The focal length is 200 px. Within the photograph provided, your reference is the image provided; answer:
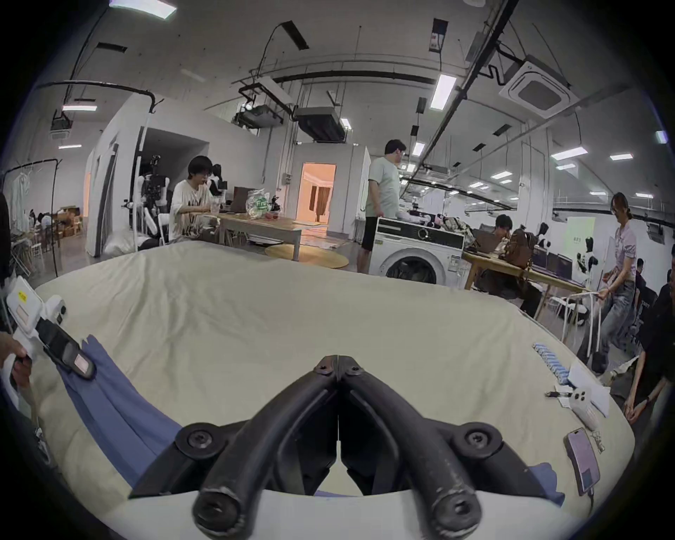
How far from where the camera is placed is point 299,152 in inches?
226.15

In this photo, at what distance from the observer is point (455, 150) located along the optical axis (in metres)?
6.22

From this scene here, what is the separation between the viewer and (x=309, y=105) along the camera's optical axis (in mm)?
5022

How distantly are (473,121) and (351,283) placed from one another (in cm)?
793.5

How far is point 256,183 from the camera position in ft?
17.78

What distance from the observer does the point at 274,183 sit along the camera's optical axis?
18.105 ft

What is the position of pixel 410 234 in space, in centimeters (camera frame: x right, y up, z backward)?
(45.5, 22.4, -117.6)

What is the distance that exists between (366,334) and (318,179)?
6.67 meters

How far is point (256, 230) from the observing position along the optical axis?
1.15 metres

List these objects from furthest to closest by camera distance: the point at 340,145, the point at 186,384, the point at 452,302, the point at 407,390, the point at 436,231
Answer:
the point at 340,145 > the point at 436,231 > the point at 452,302 > the point at 407,390 > the point at 186,384

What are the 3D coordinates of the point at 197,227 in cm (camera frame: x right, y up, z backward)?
(-125.1, 38.3, -148.5)

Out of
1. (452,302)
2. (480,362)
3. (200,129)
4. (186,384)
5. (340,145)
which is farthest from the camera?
(340,145)

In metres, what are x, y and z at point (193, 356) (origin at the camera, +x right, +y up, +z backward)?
(-0.257, -0.154, -0.276)

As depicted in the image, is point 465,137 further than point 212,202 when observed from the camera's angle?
Yes

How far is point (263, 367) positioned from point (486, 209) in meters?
8.87

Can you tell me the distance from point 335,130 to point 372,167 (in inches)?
158.92

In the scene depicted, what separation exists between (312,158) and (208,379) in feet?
21.98

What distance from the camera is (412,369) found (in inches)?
13.41

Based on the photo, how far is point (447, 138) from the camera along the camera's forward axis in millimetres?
6107

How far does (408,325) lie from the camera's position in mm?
509

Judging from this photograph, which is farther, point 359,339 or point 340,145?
point 340,145

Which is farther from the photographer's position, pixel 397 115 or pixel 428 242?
pixel 397 115

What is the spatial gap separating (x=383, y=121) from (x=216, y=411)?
8.52m
